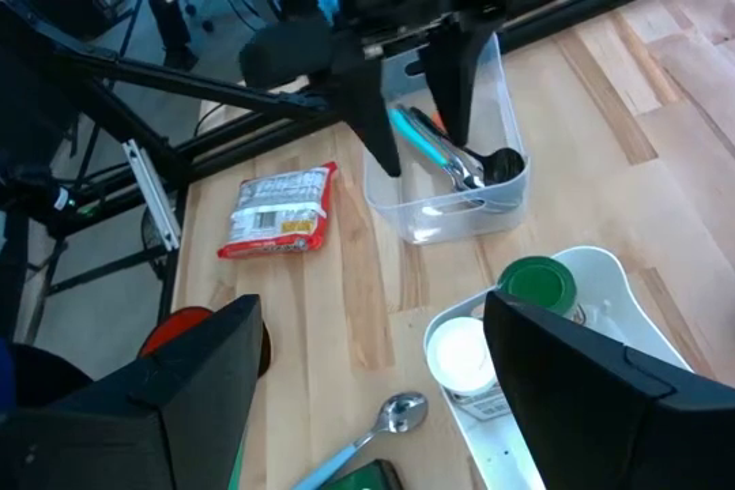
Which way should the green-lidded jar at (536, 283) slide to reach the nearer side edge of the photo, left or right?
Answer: right
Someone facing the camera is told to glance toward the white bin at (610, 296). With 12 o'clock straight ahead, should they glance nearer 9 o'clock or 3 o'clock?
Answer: 9 o'clock
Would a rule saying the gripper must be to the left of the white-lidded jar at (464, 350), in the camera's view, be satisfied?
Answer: yes
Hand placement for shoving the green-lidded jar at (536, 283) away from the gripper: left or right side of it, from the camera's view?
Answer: left
